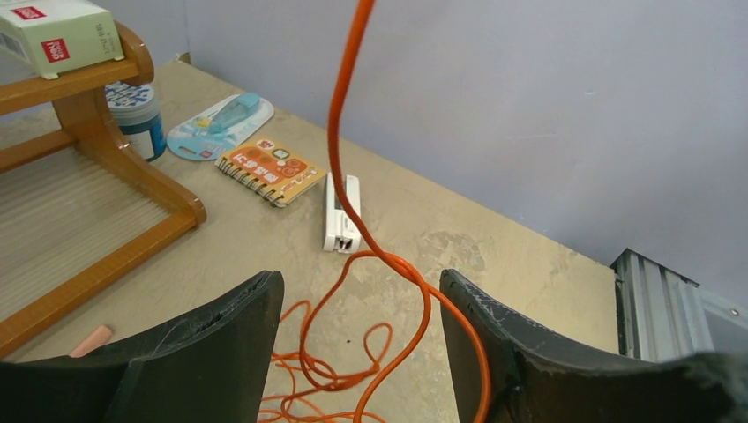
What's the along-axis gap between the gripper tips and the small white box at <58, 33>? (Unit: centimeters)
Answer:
approximately 15.8 centimeters
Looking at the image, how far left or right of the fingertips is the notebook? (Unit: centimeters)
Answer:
13.3 centimeters to the left
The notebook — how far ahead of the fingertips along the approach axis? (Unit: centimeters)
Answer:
approximately 26.7 centimeters
